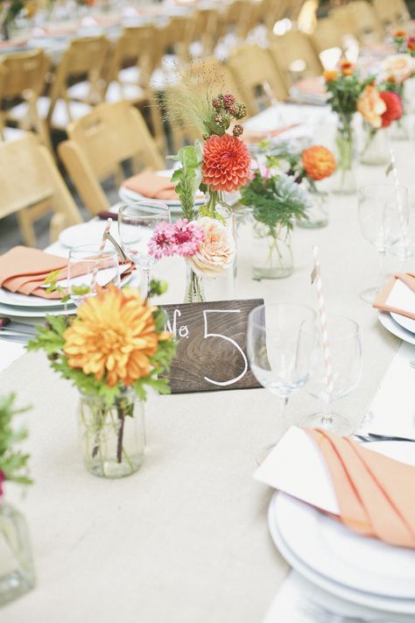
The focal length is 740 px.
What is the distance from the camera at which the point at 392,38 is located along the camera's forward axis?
112 inches

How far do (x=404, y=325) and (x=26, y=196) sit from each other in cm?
119

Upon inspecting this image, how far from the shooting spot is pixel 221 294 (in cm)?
138

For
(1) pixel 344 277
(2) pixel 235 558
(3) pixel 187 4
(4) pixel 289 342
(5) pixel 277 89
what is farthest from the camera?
(3) pixel 187 4

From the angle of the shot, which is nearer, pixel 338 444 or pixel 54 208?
pixel 338 444

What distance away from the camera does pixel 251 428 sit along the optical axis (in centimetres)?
106

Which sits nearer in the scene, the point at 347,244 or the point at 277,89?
the point at 347,244

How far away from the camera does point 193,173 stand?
1.22 meters

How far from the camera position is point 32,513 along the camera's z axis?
898 mm

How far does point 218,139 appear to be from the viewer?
4.01ft

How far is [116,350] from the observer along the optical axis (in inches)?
32.9

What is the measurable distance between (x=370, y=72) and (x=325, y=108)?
0.22 meters

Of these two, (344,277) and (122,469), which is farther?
(344,277)

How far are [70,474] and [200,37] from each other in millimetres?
5840

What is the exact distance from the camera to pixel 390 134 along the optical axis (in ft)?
8.68

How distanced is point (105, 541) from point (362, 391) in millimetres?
488

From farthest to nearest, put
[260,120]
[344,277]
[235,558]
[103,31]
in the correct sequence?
[103,31]
[260,120]
[344,277]
[235,558]

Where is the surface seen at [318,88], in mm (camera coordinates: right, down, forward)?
(466, -939, 3125)

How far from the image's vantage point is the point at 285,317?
3.28 feet

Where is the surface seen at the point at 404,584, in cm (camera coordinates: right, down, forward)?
(20, 27, 74)

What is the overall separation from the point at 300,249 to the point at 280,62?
94.7 inches

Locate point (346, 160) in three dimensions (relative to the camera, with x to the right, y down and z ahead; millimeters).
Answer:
(393, -427, 2105)

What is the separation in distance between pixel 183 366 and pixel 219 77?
1.72 feet
